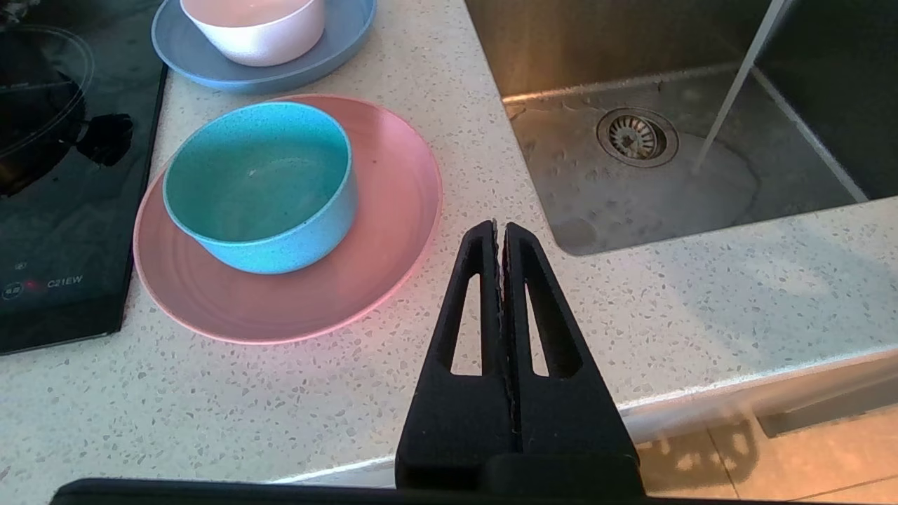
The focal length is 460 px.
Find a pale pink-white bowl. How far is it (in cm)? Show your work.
Position in the image: (252, 29)
Edges: (203, 33), (321, 33)
Span in the image = 321 − 203 = 118 px
Real span ≈ 9.6 cm
Distance from the camera = focal length × real span / span in the image = 460 × 9.6 / 118 = 37.4 cm
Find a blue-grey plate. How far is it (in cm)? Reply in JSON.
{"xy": [344, 42], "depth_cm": 41.5}
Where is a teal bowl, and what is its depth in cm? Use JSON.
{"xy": [259, 183], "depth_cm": 33.0}
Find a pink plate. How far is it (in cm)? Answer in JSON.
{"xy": [393, 231], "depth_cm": 31.8}
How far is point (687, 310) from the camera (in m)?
0.29
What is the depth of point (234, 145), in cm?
31.5
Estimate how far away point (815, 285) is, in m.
0.30
